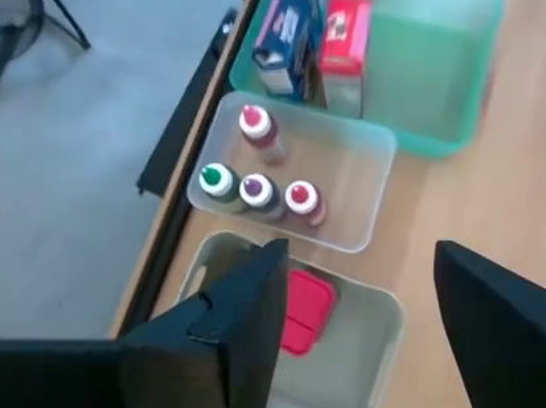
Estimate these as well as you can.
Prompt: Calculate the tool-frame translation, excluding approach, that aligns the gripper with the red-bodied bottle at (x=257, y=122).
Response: 7.1 cm left; 2.6 cm down.

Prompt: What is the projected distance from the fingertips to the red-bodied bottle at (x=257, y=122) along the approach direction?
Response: Around 29.7 cm.

